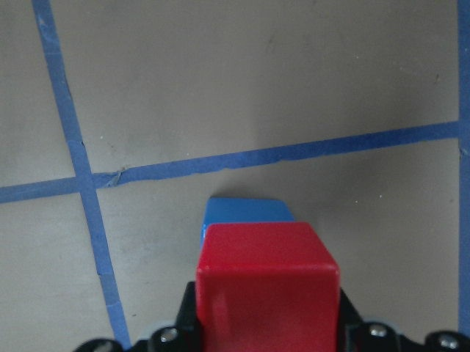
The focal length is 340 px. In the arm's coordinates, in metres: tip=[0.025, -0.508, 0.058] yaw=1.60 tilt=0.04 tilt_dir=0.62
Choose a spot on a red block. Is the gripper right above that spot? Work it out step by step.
Red block: at (268, 276)
Where the gripper would land: (261, 298)
Gap right in the image ≈ -0.002 m
Gap up in the image ≈ 0.030 m
Image right, in the arm's axes = (cos(yaw), sin(yaw)) = (cos(1.60), sin(1.60)) = (-0.029, 1.000)
Image up, in the arm's axes = (-sin(yaw), cos(yaw)) = (-1.000, -0.029)
Move = gap right · image right + gap up · image up = -0.002 · (-0.029, 1.000) + 0.030 · (-1.000, -0.029) = (-0.030, -0.003) m
New position = tip + move = (0.025, -0.508) + (-0.030, -0.003) = (-0.005, -0.511) m
Distance to move = √((-0.030)² + (-0.003)²) = 0.030 m
Lined up (within 0.02 m)? 0.030 ≥ 0.02, so no
